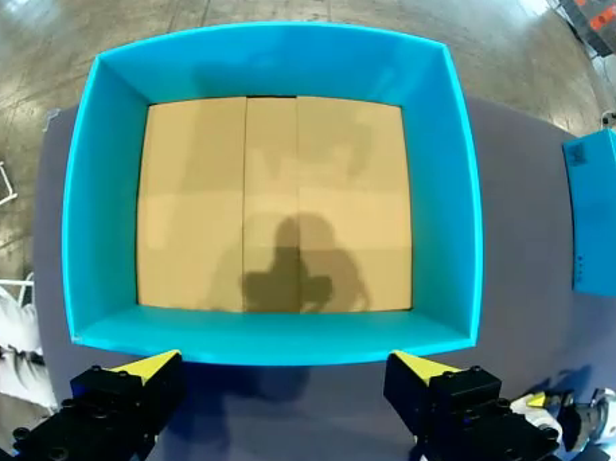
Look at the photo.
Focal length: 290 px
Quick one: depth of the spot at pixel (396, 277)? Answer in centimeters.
Around 34.5 cm.
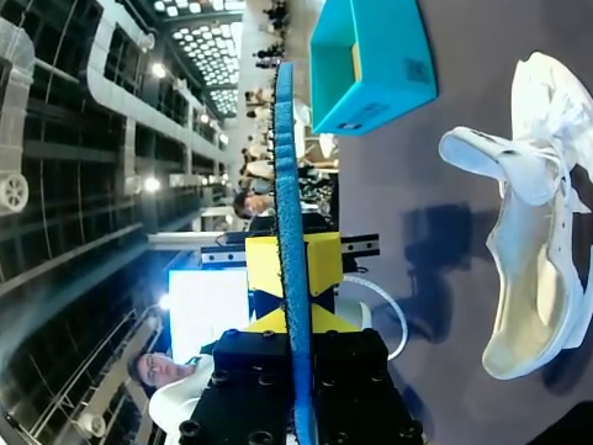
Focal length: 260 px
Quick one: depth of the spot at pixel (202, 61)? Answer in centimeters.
Around 642.6 cm.
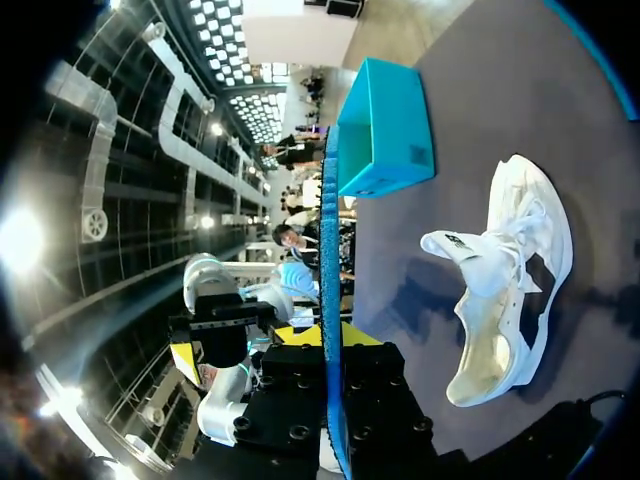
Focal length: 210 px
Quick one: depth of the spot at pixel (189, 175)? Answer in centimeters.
Around 500.6 cm.
